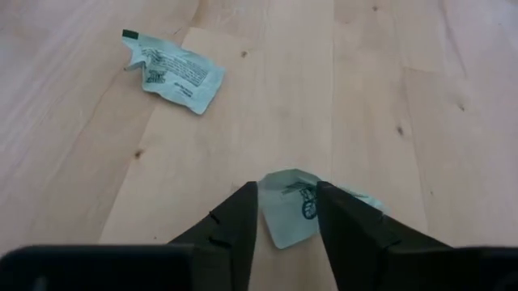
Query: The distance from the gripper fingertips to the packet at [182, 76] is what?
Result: It's 8 centimetres.
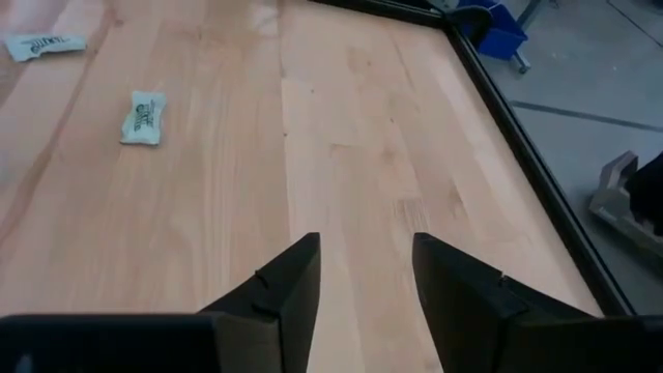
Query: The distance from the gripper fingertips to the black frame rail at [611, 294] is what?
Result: It's 34 centimetres.
